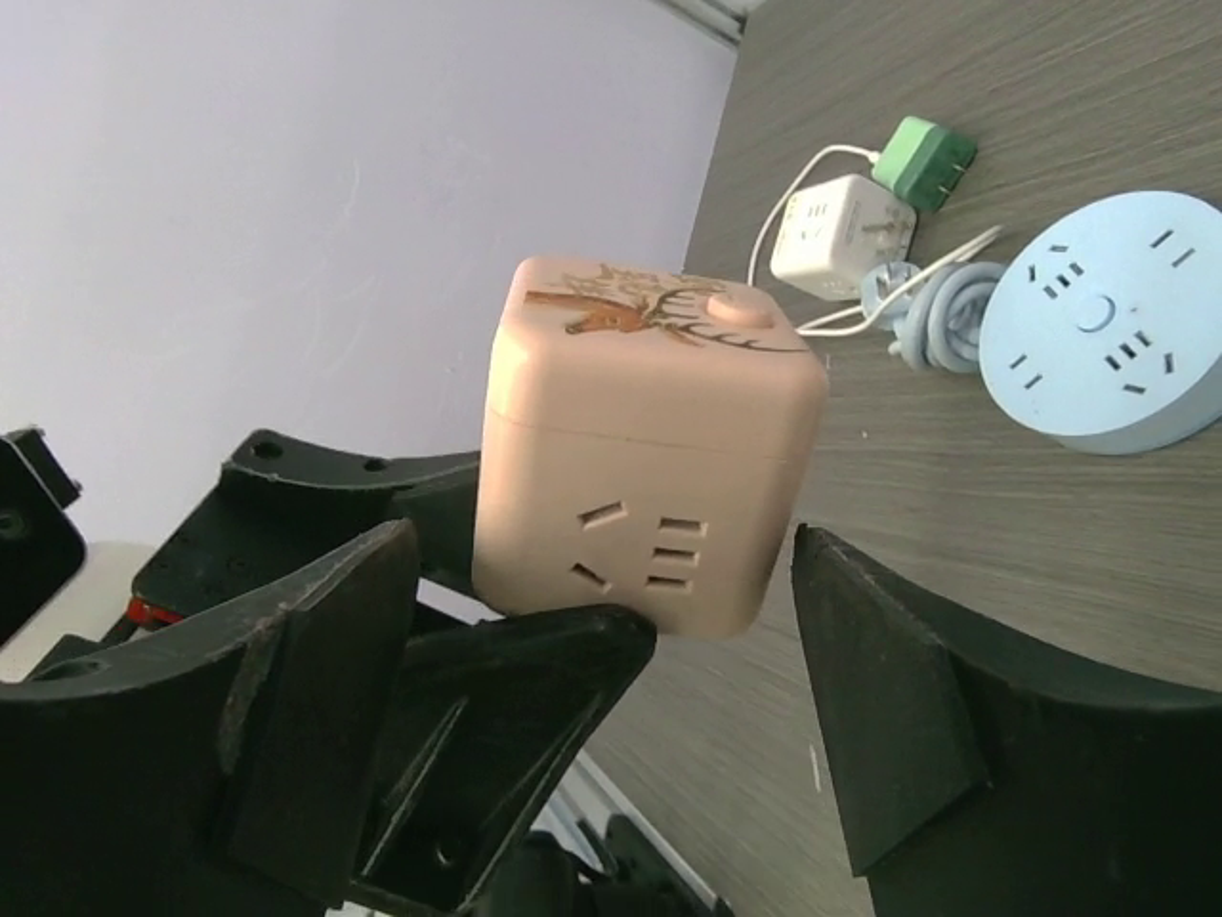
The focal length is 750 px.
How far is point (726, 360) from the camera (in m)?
0.119
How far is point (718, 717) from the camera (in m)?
0.484
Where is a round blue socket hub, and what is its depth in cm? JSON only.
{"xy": [1100, 333], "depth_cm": 28.7}
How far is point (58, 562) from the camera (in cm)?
18.8
